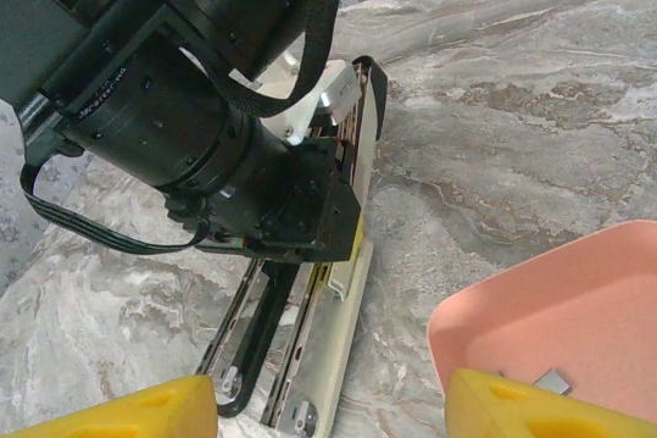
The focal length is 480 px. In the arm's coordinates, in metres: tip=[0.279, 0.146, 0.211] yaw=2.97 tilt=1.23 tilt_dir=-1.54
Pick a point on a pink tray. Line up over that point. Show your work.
Pink tray: pixel (617, 312)
Going straight down, the gripper lands: below the image
Error right in the image ≈ 0.066 m
Error up in the image ≈ 0.091 m
Image right, in the arm's axes = (cos(yaw), sin(yaw)) = (cos(2.97), sin(2.97)) = (-0.985, 0.171)
Image up, in the arm's axes = (-sin(yaw), cos(yaw)) = (-0.171, -0.985)
Move = error right × image right + error up × image up = 0.066 × (-0.985, 0.171) + 0.091 × (-0.171, -0.985) = (-0.081, -0.078) m
New position = tip + move = (0.279, 0.146) + (-0.081, -0.078) = (0.198, 0.068) m
Length of the move = √((-0.081)² + (-0.078)²) = 0.112 m
Lined up before moving (within 0.02 m)? 0.112 ≥ 0.02, so no
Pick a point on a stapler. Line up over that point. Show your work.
Stapler: pixel (324, 349)
Going straight down, the gripper lands: below the image
Error right in the image ≈ -0.103 m
Error up in the image ≈ 0.108 m
Image right, in the arm's axes = (cos(yaw), sin(yaw)) = (cos(2.97), sin(2.97)) = (-0.985, 0.171)
Image up, in the arm's axes = (-sin(yaw), cos(yaw)) = (-0.171, -0.985)
Move = error right × image right + error up × image up = -0.103 × (-0.985, 0.171) + 0.108 × (-0.171, -0.985) = (0.083, -0.124) m
New position = tip + move = (0.279, 0.146) + (0.083, -0.124) = (0.362, 0.022) m
Length of the move = √(0.083² + (-0.124)²) = 0.149 m
Lined up before moving (within 0.02 m)? 0.149 ≥ 0.02, so no
